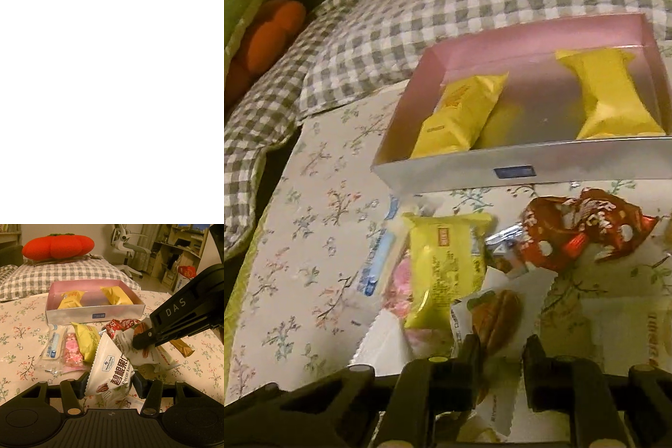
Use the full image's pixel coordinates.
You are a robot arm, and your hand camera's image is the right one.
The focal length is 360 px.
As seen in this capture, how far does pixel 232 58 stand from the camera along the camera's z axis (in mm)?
544

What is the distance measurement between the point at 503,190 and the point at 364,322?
15.7 cm

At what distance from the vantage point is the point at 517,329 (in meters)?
0.127

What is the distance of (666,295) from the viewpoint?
189mm

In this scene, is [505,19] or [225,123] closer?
[505,19]

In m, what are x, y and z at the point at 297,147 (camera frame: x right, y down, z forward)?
(-0.212, -0.109, 0.466)

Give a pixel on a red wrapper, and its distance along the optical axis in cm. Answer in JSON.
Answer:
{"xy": [581, 232], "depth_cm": 21.5}

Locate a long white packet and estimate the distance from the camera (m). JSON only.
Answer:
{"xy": [639, 324], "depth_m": 0.179}

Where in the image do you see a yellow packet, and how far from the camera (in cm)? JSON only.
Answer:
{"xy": [445, 270], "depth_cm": 22.8}

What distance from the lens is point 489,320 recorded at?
0.426 ft

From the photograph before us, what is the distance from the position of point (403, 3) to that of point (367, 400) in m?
0.513

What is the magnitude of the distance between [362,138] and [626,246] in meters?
0.322

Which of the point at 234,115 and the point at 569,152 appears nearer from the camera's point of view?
the point at 569,152

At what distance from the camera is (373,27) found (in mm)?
432

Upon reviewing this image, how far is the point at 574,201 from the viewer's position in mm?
233

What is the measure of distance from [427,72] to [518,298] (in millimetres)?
331

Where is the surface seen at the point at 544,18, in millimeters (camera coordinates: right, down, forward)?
(98, -233, 344)

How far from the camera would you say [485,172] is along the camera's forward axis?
27.8 centimetres

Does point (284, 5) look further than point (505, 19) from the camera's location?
Yes

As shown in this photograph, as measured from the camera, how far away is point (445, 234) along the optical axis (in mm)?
238
